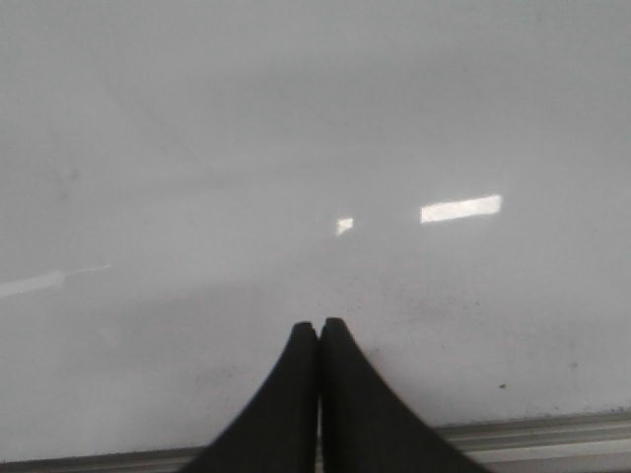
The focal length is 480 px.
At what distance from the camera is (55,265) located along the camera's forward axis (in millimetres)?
184

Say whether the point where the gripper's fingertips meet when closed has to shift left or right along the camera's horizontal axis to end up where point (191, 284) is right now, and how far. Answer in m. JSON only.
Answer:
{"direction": "left", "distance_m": 0.048}

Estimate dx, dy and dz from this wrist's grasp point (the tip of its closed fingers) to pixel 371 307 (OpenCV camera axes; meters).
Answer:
(0.018, -0.003, 0.054)

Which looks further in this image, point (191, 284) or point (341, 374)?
point (191, 284)

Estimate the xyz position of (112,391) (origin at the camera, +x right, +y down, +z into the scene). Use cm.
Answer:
(-7.9, 6.4, 18.7)

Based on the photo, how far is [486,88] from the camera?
0.521 feet

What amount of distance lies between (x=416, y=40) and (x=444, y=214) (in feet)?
0.191

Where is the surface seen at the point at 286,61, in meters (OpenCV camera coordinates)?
(-0.011, -0.057, 0.167)

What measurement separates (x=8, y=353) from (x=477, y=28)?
0.210 m

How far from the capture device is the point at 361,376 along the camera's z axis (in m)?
0.086

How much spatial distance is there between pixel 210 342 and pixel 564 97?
148 millimetres

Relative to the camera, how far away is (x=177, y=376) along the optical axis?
0.183 meters

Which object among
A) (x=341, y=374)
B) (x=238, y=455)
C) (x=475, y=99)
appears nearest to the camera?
(x=238, y=455)

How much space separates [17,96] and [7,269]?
0.214ft

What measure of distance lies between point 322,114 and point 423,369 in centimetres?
9.5

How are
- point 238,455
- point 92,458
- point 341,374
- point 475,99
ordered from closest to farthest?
point 238,455, point 341,374, point 475,99, point 92,458

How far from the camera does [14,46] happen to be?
0.178m

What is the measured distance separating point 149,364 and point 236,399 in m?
0.036

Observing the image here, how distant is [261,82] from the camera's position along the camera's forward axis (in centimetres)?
16.8

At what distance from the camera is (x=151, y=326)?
182 millimetres

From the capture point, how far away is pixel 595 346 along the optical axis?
0.525 ft

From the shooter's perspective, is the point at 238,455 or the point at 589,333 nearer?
the point at 238,455

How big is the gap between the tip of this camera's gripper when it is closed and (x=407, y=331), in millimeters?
61

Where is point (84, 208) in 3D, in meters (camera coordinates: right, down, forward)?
(-0.087, -0.007, 0.181)

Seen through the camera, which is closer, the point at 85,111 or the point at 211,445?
the point at 211,445

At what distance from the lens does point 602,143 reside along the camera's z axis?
15.6cm

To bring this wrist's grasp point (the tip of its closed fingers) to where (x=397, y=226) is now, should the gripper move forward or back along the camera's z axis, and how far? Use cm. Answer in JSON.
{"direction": "forward", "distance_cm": 4.9}
